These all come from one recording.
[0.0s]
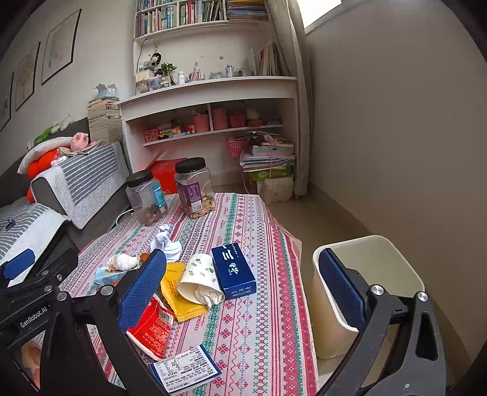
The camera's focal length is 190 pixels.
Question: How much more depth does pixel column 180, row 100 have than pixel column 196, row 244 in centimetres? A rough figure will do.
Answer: about 38 cm

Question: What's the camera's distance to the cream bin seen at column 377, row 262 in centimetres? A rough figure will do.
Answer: about 38 cm

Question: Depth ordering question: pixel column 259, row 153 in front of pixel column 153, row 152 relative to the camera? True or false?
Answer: true

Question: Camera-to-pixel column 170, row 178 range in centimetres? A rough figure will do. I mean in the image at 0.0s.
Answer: about 105 cm

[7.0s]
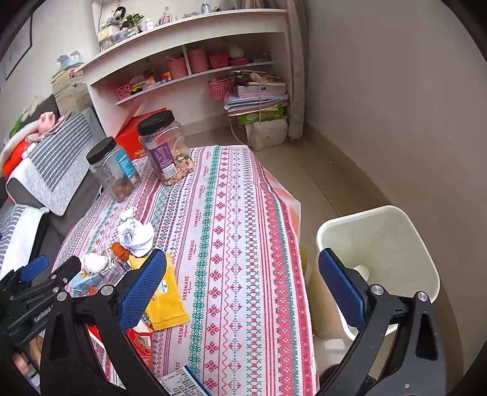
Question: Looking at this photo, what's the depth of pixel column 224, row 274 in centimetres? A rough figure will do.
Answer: about 27 cm

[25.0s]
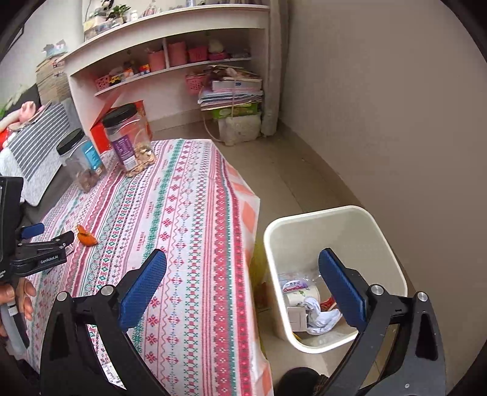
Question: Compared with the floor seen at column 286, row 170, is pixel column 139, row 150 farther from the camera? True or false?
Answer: false

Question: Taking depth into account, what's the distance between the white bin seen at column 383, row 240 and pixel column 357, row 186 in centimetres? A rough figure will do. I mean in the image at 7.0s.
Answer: about 42 cm

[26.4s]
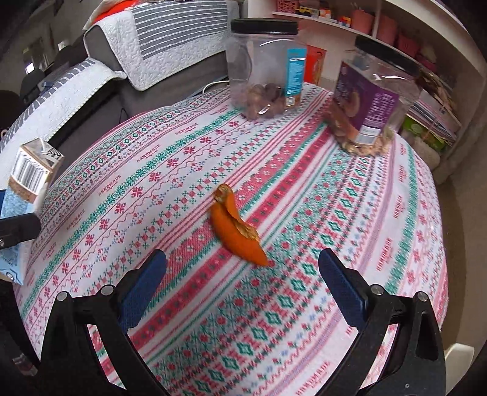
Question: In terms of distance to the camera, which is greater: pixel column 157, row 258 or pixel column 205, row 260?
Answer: pixel column 205, row 260

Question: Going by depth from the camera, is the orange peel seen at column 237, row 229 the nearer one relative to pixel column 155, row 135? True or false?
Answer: true

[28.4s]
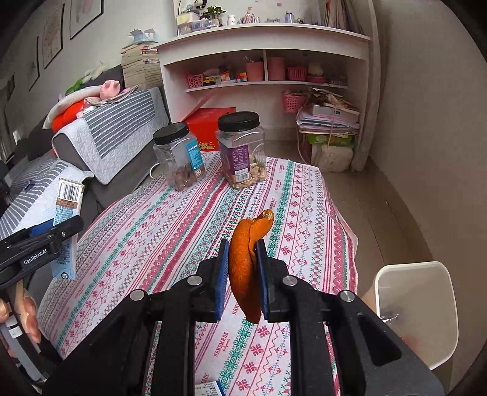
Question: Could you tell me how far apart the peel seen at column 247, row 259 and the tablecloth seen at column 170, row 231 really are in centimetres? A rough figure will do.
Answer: about 31 cm

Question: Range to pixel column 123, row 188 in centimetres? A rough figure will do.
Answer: about 81 cm

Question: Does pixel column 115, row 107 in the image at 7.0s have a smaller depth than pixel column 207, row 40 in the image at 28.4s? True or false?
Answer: false

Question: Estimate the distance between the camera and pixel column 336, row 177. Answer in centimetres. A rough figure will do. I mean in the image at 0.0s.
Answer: about 89 cm

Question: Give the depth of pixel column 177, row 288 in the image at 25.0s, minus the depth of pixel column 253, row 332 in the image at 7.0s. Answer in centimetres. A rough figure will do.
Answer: 3 cm

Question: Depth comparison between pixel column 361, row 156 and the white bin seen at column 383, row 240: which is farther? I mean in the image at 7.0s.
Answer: pixel column 361, row 156

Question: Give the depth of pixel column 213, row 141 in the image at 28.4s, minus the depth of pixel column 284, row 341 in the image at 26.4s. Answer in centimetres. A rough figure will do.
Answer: 85 cm

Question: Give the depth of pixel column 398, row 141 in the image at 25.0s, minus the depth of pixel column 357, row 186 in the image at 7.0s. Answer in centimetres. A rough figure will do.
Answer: -33 cm

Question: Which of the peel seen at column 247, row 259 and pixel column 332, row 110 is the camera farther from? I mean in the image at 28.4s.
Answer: pixel column 332, row 110

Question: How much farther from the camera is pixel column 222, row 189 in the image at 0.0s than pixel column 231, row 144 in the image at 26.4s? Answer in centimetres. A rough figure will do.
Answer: 119 cm

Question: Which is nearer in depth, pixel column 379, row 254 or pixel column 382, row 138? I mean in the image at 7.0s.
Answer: pixel column 379, row 254

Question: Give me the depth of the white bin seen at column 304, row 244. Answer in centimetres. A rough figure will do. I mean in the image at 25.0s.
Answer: about 36 cm

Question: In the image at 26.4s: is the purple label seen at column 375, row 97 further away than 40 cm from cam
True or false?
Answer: false

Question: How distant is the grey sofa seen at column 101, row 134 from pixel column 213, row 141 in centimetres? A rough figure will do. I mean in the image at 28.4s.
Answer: about 59 cm

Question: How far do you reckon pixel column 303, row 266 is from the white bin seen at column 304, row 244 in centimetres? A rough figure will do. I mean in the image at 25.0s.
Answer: about 10 cm

